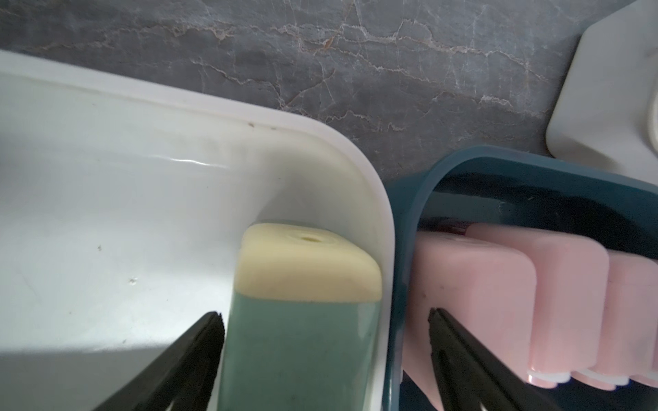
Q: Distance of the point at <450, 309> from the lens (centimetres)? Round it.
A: ~10 centimetres
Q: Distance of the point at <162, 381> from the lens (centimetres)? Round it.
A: ~6 centimetres
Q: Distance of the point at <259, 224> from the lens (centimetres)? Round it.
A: ~14 centimetres
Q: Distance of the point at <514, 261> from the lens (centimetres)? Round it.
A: ~10 centimetres
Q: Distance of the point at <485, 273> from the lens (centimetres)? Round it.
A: ~10 centimetres
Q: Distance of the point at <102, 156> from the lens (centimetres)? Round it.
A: ~12 centimetres
